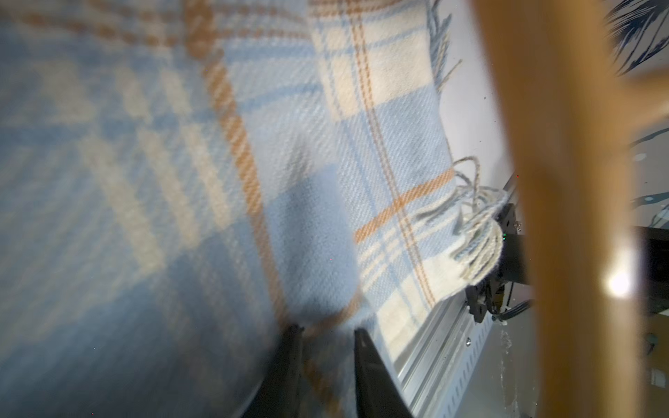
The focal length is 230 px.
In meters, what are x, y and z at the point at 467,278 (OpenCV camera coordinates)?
(0.104, 0.053, 0.177)

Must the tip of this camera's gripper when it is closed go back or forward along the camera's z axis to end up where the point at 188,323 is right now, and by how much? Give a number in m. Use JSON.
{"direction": "back", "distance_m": 0.022}

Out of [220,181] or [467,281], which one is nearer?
[220,181]

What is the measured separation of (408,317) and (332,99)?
13.2 centimetres

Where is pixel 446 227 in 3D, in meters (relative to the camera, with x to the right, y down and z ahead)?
(0.079, 0.015, 0.160)

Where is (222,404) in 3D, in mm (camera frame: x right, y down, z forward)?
(-36, 63, 79)

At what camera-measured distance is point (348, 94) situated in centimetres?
11.4

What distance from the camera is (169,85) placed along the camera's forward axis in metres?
0.058

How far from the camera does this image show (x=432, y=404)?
0.784 ft

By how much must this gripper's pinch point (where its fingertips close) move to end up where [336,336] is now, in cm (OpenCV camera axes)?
(0.2, 0.1, 0.3)

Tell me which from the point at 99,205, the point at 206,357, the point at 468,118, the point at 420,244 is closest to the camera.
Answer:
the point at 99,205

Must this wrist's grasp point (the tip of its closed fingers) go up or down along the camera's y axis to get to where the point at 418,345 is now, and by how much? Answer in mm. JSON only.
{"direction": "down", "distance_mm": 77}

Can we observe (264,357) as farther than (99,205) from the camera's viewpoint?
Yes

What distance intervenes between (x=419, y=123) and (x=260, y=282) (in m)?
0.119

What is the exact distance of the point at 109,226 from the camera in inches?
2.20

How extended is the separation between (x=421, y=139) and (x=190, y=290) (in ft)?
0.445

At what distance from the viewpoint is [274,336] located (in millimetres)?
90

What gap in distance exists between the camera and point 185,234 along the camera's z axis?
0.223 feet

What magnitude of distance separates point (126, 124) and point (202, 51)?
25 millimetres

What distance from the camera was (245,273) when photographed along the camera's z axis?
0.083m

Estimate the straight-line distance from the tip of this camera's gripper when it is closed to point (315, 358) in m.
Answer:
0.009

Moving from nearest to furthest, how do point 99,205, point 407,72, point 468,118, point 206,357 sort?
point 99,205 < point 206,357 < point 407,72 < point 468,118

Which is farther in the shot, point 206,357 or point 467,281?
point 467,281

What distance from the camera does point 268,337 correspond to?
3.48 inches

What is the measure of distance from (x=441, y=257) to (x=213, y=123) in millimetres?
158

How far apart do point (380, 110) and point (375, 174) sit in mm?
34

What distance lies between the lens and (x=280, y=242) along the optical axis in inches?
3.55
